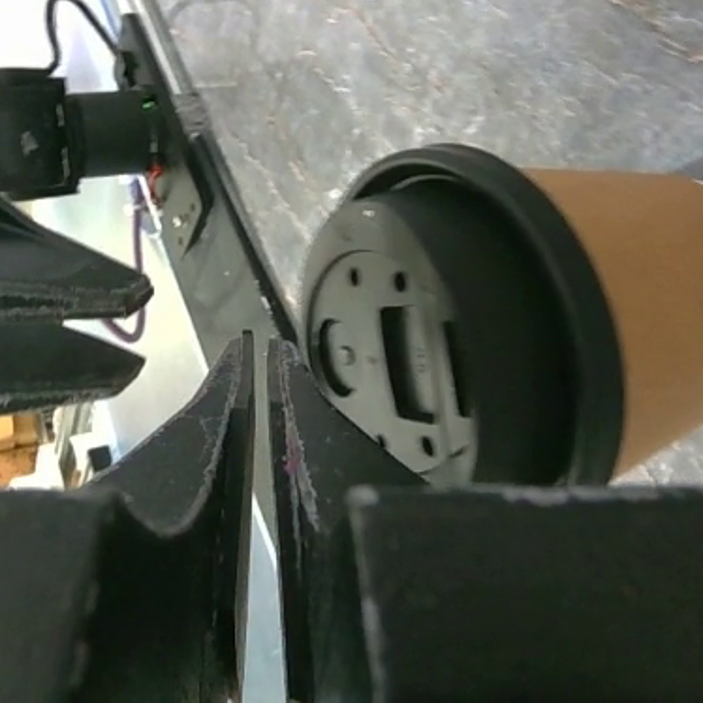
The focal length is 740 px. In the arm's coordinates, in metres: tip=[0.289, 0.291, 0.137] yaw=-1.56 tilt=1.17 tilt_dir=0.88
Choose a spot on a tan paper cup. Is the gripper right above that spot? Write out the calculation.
Tan paper cup: at (694, 269)
Where the gripper would land: (370, 334)
Error right in the image ≈ 0.039 m
Error up in the image ≈ 0.017 m
Image right, in the arm's axes = (cos(yaw), sin(yaw)) = (cos(-1.56), sin(-1.56)) = (0.011, -1.000)
Image up, in the arm's axes = (-sin(yaw), cos(yaw)) = (1.000, 0.011)
Move = error right · image right + error up · image up = 0.039 · (0.011, -1.000) + 0.017 · (1.000, 0.011) = (0.017, -0.039) m
New position = tip + move = (0.289, 0.291) + (0.017, -0.039) = (0.306, 0.252) m
Length of the move = √(0.017² + (-0.039)²) = 0.043 m
Lined up (within 0.02 m)? 0.043 ≥ 0.02, so no
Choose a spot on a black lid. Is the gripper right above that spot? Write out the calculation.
Black lid: at (459, 335)
Where the gripper would land: (370, 334)
Error right in the image ≈ 0.032 m
Error up in the image ≈ 0.011 m
Image right, in the arm's axes = (cos(yaw), sin(yaw)) = (cos(-1.56), sin(-1.56)) = (0.011, -1.000)
Image up, in the arm's axes = (-sin(yaw), cos(yaw)) = (1.000, 0.011)
Move = error right · image right + error up · image up = 0.032 · (0.011, -1.000) + 0.011 · (1.000, 0.011) = (0.011, -0.032) m
New position = tip + move = (0.289, 0.291) + (0.011, -0.032) = (0.300, 0.259) m
Length of the move = √(0.011² + (-0.032)²) = 0.034 m
Lined up (within 0.02 m)? 0.034 ≥ 0.02, so no
